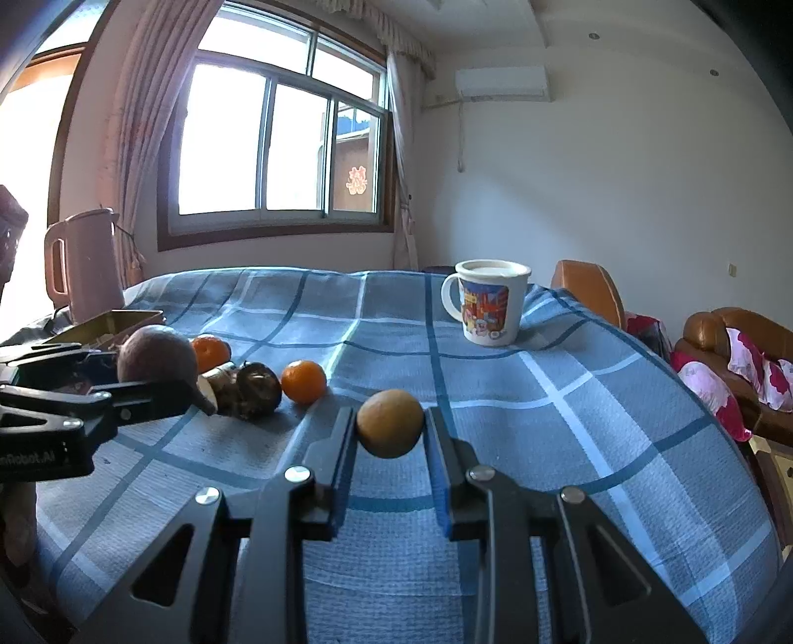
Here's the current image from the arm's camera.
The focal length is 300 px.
Prompt: 5 centimeters: is the small yellow-brown round fruit at x=392, y=416 wider than that? Reply YES or NO.
Response: NO

Prompt: Which is nearer to us in this shot, the printed mug or the small yellow-brown round fruit at x=392, y=416?
Response: the small yellow-brown round fruit

